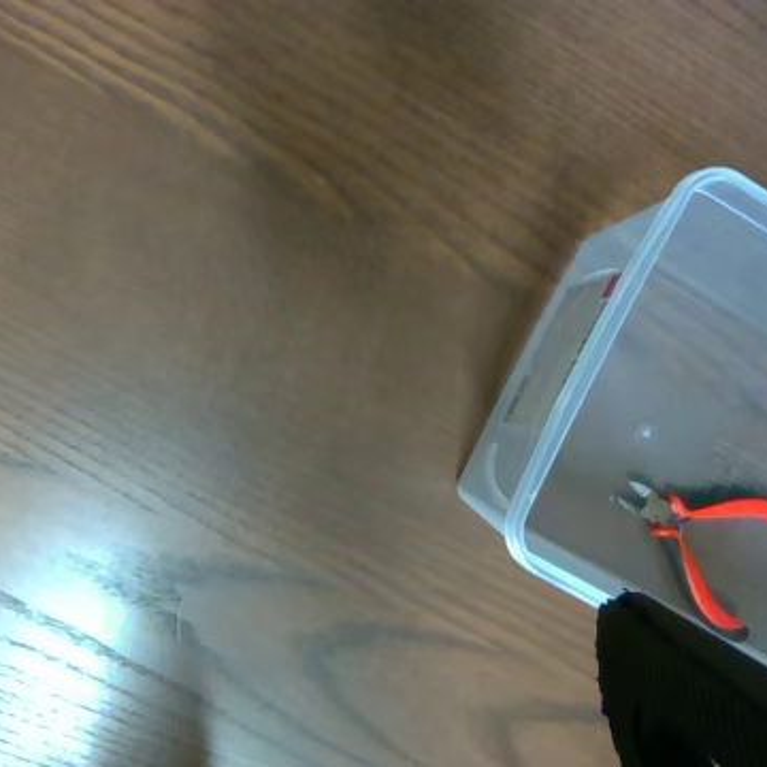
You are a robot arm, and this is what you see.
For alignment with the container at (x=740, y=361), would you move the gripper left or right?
Right
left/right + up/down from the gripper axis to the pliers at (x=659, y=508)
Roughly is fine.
Right 20 cm and down 16 cm
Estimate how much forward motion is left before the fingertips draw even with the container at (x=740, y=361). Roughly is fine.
29 cm
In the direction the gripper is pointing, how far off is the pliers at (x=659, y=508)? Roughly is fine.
25 cm
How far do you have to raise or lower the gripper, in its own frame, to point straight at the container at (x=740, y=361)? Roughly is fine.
Down 9 cm
